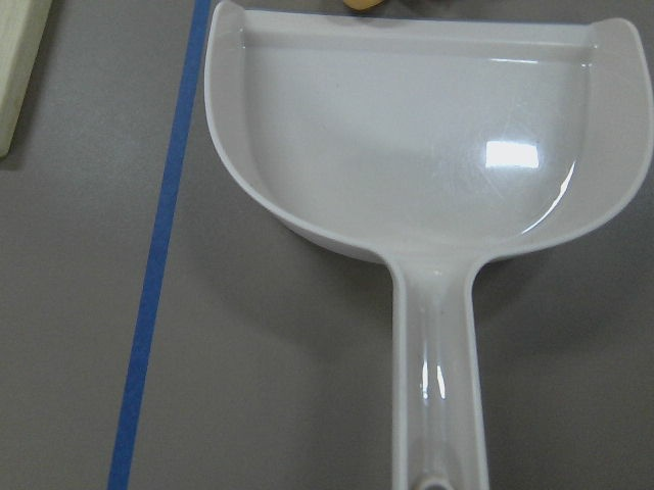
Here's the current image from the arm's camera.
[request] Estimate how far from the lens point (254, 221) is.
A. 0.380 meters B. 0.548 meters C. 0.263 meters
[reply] C
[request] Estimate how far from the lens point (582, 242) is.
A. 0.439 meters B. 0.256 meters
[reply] B
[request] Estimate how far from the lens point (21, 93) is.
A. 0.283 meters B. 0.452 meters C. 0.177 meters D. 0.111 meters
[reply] A
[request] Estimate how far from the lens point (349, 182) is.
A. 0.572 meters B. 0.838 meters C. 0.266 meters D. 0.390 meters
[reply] C
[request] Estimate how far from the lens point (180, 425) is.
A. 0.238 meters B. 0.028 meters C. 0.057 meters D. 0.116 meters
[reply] A
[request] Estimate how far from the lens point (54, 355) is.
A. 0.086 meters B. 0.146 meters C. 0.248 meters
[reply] C
